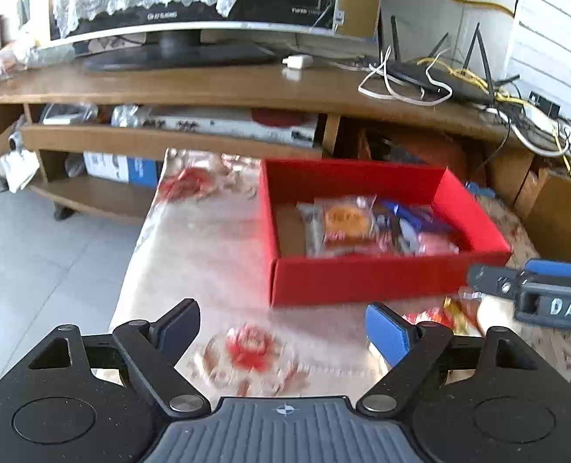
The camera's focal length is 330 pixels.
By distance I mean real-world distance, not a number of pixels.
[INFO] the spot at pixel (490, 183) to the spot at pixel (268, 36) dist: 682 mm
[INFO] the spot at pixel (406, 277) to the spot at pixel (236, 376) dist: 192 mm
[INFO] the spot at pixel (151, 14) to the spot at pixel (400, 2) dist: 615 mm
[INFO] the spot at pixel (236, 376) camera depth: 265 mm
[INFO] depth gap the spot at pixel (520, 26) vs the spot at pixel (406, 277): 249 mm
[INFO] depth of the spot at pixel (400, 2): 658 mm
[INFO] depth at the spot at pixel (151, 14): 576 mm
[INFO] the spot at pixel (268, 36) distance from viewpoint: 775 mm
